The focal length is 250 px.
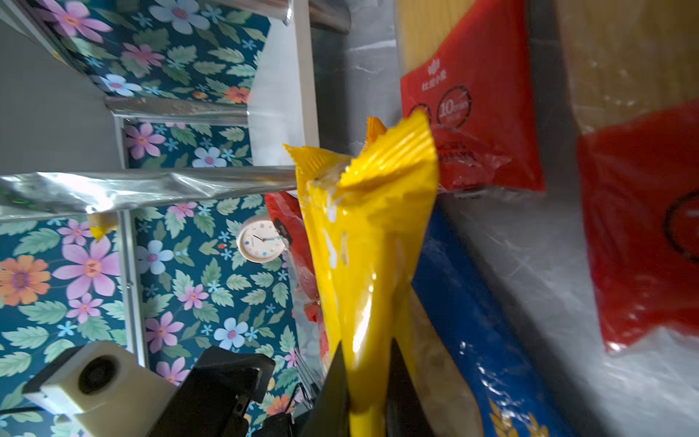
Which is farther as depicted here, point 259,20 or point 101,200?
point 259,20

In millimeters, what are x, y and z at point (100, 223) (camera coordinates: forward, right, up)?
(466, -507, -22)

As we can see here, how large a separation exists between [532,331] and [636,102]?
114 millimetres

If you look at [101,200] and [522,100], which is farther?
[101,200]

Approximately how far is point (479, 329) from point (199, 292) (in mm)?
823

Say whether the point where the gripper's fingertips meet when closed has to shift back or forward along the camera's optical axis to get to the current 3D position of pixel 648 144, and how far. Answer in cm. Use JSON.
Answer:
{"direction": "back", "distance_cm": 2.2}

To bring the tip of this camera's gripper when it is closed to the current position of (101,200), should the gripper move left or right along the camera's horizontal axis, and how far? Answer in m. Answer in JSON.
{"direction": "left", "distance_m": 0.207}

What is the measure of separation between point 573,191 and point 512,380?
0.092m

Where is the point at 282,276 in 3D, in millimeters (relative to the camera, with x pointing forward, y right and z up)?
(834, -283, -208)

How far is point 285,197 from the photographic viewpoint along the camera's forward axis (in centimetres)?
34.6

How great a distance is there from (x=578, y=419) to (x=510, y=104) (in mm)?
150

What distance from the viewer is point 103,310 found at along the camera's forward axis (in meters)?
0.622

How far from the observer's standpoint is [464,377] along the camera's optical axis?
13.8 centimetres

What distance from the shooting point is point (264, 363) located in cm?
19.2

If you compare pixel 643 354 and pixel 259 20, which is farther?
pixel 259 20

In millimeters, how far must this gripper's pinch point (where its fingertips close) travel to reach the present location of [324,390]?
31

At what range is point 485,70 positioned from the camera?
11.6 cm

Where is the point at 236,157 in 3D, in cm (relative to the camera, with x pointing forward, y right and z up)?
(81.0, -42.8, 16.6)

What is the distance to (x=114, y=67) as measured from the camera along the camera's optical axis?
1.768ft

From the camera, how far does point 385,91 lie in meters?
0.228

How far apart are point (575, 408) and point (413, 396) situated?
0.404ft

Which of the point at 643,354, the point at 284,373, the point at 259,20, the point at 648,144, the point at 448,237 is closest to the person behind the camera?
the point at 648,144

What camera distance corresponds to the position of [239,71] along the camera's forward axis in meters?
0.614

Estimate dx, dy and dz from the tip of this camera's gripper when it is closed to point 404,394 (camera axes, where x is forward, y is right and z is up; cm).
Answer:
(-3.2, 1.1, 0.7)

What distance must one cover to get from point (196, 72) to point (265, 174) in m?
0.548

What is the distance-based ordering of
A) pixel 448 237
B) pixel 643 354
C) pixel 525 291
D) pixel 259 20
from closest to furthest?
pixel 643 354, pixel 525 291, pixel 448 237, pixel 259 20

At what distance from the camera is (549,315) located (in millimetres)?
129
